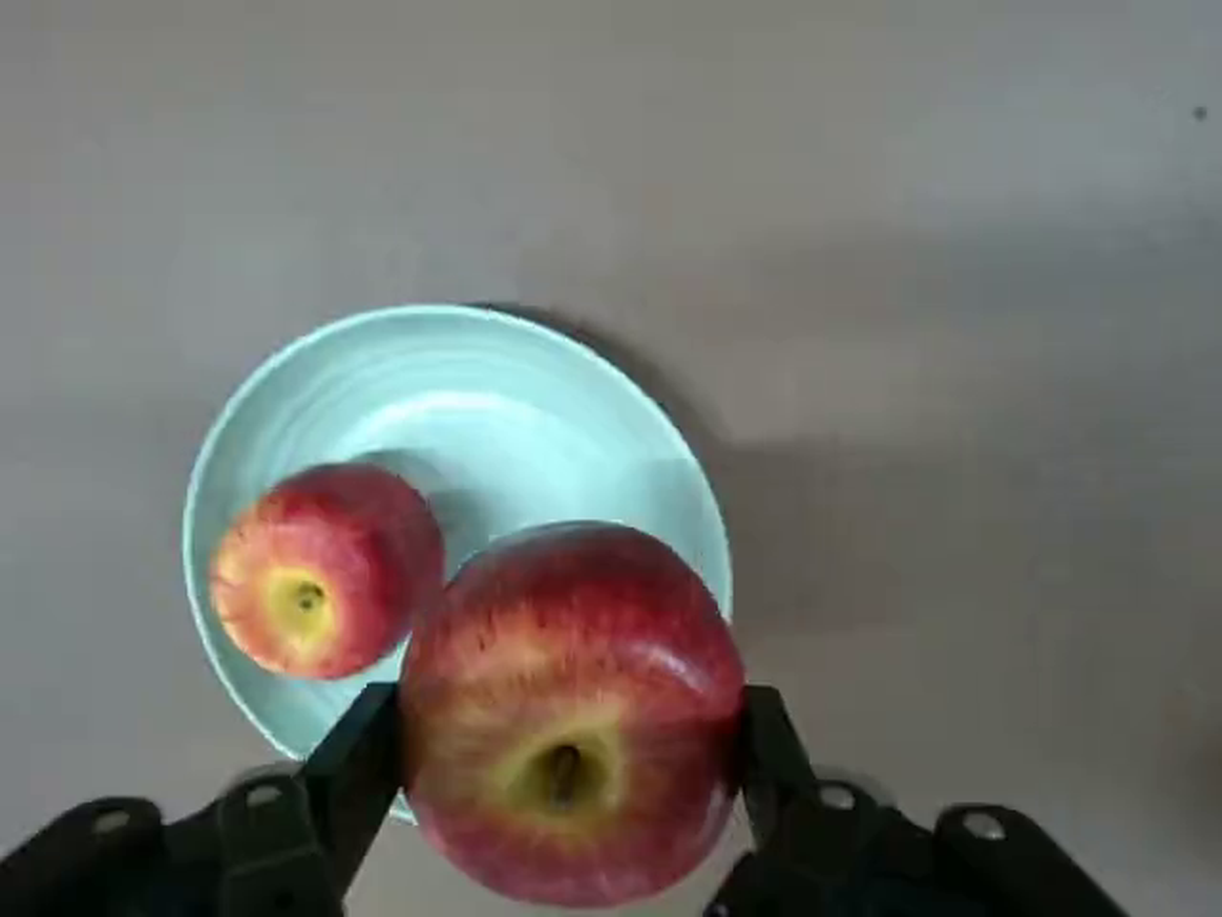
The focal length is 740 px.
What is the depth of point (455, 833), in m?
0.14
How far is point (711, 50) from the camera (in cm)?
23.9
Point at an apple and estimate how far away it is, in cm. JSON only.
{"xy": [569, 682], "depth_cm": 13.4}
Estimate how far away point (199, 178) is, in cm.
26.3
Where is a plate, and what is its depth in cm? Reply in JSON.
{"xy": [520, 430], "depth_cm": 26.4}
